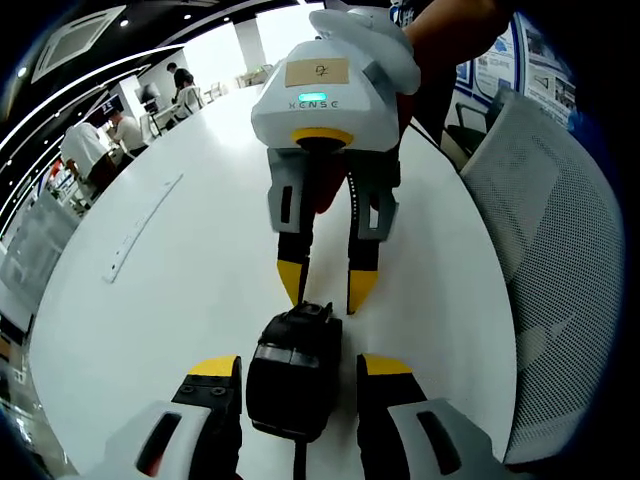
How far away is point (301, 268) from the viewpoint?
0.540 ft

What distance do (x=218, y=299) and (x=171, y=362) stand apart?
89 millimetres

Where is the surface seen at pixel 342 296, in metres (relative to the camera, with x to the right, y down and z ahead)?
(0.031, 0.040, 0.189)

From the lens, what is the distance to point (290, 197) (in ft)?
0.51

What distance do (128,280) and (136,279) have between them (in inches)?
0.92

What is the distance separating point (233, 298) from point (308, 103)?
18.8 centimetres

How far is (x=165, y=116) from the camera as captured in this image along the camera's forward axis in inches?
90.34

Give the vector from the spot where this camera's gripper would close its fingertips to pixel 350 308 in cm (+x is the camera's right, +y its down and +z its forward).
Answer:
(3.1, -1.2, 5.3)

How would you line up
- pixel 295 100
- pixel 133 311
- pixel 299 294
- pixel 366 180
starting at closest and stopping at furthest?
1. pixel 295 100
2. pixel 366 180
3. pixel 299 294
4. pixel 133 311

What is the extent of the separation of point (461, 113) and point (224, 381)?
197.4 cm

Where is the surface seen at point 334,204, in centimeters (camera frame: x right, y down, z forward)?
(3.3, -6.0, 26.2)

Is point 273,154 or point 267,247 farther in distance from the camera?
point 267,247

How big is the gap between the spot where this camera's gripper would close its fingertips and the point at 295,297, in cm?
6.3

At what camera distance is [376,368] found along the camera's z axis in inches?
3.37

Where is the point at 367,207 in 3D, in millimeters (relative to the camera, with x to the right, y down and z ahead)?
(40, -31, 139)

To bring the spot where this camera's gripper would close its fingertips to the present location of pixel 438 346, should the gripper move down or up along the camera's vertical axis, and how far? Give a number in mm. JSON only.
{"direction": "down", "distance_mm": 23}

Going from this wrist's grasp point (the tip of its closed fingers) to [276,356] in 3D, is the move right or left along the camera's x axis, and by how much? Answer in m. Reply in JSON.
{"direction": "left", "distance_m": 0.018}

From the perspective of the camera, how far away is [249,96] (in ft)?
2.95

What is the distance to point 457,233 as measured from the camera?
0.689ft

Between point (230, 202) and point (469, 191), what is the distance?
39.8cm

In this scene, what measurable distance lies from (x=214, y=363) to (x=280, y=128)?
0.11 m

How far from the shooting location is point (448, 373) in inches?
5.09

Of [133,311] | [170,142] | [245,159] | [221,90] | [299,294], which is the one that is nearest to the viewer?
[299,294]

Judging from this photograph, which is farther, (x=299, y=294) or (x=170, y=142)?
(x=170, y=142)

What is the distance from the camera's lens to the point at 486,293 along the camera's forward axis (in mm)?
161

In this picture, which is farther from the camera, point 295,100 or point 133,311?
point 133,311

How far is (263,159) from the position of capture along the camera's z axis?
363mm
